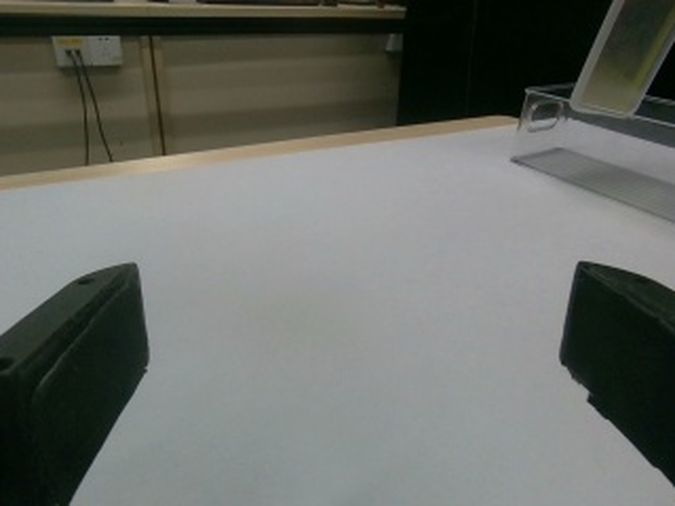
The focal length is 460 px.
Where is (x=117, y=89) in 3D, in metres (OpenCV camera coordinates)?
(-0.640, -0.475, 1.276)

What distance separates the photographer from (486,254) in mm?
314

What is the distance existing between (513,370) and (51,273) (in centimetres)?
25.3

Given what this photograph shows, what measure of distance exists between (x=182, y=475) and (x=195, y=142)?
1.48 meters

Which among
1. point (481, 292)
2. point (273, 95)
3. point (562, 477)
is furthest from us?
point (273, 95)

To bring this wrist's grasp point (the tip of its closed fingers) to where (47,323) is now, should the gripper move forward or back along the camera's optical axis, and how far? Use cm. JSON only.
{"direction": "back", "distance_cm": 4.6}

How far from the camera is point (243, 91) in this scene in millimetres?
1516

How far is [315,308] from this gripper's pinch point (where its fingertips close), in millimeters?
136

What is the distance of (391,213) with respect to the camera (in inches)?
13.99

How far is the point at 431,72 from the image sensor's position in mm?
1422

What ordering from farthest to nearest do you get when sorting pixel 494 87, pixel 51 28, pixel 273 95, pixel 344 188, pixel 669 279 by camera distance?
pixel 273 95 > pixel 494 87 > pixel 51 28 > pixel 344 188 > pixel 669 279

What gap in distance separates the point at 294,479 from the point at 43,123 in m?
1.38

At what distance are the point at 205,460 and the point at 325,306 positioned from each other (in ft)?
0.35

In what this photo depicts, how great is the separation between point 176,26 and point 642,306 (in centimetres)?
116.8

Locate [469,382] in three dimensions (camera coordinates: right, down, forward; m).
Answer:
(0.059, 0.059, 0.212)

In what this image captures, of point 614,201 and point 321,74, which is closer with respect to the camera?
point 614,201

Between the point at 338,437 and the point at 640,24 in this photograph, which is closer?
the point at 338,437

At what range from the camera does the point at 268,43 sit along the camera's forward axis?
1.49 metres

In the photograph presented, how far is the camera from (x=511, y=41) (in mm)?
1264

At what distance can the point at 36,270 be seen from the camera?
0.25m

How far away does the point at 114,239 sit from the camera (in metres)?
0.29

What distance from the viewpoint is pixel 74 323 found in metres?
0.07

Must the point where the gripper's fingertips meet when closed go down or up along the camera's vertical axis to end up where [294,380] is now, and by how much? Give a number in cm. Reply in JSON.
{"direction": "down", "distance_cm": 5.0}

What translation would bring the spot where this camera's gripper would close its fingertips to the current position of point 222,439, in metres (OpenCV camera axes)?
(-0.047, 0.065, 0.060)

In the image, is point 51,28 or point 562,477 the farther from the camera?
point 51,28

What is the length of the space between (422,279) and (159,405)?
0.17 meters

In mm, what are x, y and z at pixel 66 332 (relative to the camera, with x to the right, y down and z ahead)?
(-41, 12, 66)
